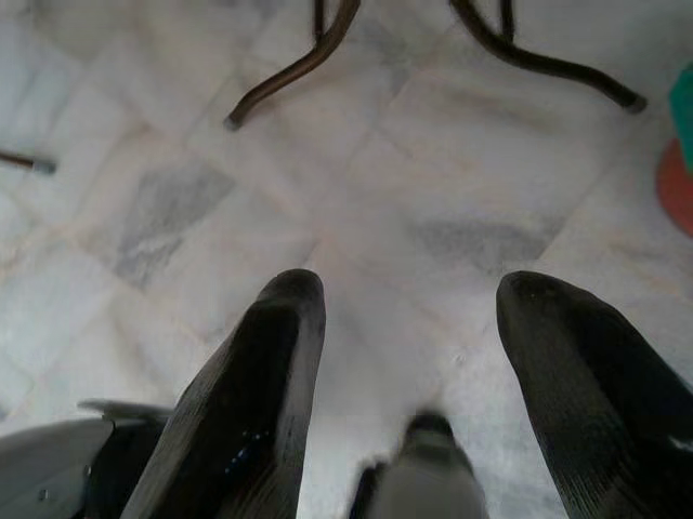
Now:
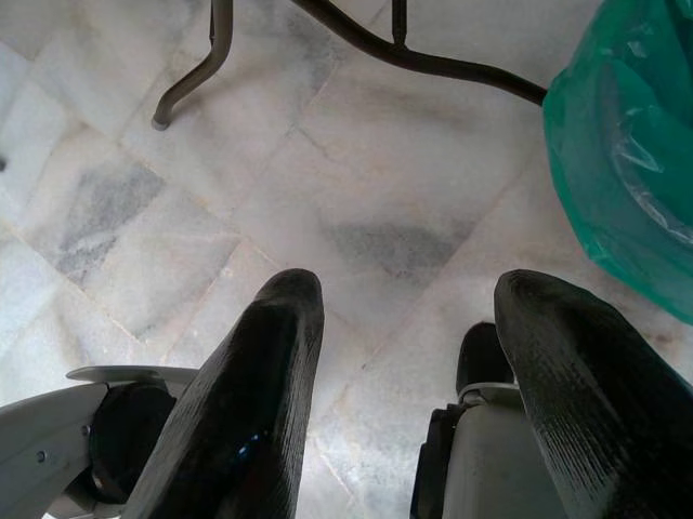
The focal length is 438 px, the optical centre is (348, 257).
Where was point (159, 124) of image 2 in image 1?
[233, 126]
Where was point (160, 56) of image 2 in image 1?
[228, 61]
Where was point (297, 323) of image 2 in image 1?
on the gripper
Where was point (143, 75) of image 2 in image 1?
[210, 79]
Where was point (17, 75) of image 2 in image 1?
[72, 80]
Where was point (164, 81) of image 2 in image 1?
[233, 86]
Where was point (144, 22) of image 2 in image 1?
[210, 29]
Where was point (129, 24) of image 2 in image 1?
[193, 31]
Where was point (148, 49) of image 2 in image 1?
[215, 54]
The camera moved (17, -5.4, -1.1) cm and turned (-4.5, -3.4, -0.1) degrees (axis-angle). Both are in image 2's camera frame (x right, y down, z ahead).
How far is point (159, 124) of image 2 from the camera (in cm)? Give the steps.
Match in image 1: (233, 126)
Lens distortion: small
With the camera's turn undone = (233, 126) rotated by (4.5, 3.4, 0.1) degrees = (258, 89)
Shift in x = 258 − 159 = 99 px
Pixels from centre = 258 − 348 = -90 px
Depth = (focal length × move right − pixels from centre × move ahead) / shift = (438 × 17 − (-90) × (-1.1)) / 99 = (7446 − 99) / 99 = 7347 / 99 = 74.2 cm
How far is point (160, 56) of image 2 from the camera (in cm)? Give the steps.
Match in image 1: (228, 61)
Lens distortion: small
With the camera's turn undone = (228, 61) rotated by (4.5, 3.4, 0.1) degrees = (252, 21)
Shift in x = 252 − 160 = 92 px
Pixels from centre = 252 − 348 = -96 px
Depth = (focal length × move right − pixels from centre × move ahead) / shift = (438 × 17 − (-96) × (-1.1)) / 92 = (7446 − 105.6) / 92 = 7340.4 / 92 = 79.8 cm
